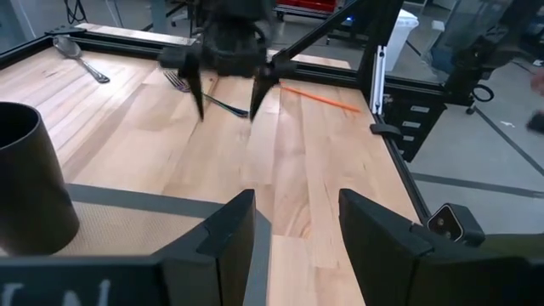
Q: From where this photo was taken, how far away is the cup?
A: 9.3 in
Q: Up or down in the image to point at the cup?
A: down
Q: left or right of the jaws: the cup
A: left
